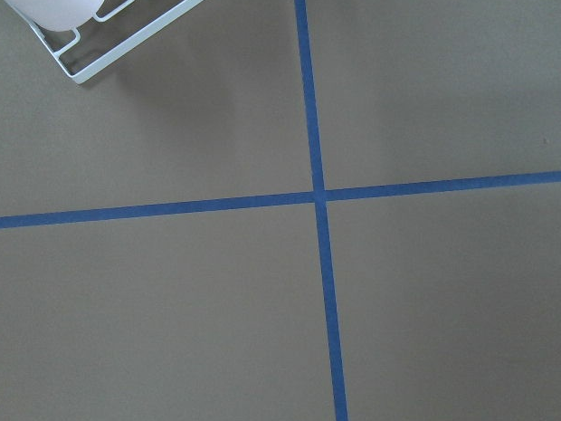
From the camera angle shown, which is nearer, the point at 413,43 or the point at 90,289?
the point at 90,289

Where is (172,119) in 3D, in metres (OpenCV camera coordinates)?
(-0.095, -0.080, 0.371)

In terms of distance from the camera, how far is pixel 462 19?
0.38m

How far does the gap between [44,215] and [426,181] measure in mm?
330

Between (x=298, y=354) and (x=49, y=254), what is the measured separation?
22.6cm

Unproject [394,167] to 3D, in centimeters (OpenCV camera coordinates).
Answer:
(9.9, -3.8, 36.7)

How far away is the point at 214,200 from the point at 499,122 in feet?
0.85

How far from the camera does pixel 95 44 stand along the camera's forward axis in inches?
14.84

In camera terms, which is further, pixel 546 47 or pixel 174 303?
pixel 546 47

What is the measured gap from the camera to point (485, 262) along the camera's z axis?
14.08 inches

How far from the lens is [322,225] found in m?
0.36

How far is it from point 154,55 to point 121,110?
0.187ft

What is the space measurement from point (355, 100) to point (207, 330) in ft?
0.78

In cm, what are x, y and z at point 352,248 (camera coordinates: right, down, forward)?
(6.1, 3.2, 35.8)

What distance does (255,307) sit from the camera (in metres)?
0.35

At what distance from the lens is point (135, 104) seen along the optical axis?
0.37 metres

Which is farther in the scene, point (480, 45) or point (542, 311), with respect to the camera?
point (480, 45)

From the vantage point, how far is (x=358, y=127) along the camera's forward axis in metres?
0.37

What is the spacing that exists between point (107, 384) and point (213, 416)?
3.58 inches

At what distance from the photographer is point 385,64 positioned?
37.8 cm

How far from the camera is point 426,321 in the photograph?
35.1 cm
